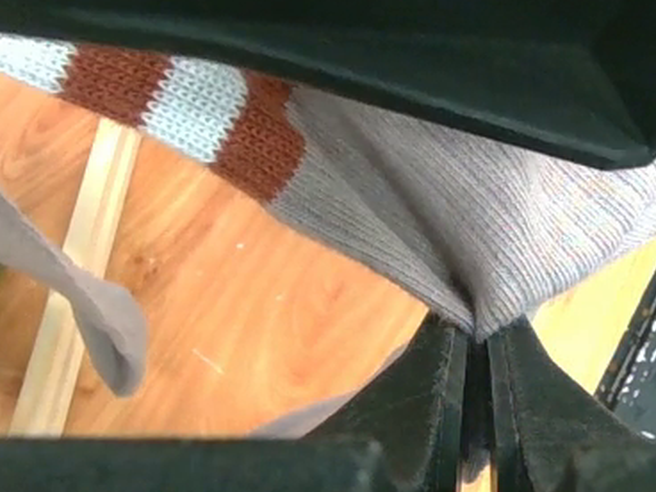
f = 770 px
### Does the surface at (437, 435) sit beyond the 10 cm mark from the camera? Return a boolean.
false

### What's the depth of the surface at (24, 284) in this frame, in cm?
47.9 cm

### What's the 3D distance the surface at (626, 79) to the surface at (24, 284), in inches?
17.5 in

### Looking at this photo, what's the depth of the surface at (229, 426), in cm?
46.3 cm

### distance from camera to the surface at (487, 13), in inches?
3.2 in

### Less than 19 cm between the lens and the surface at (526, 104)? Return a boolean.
true

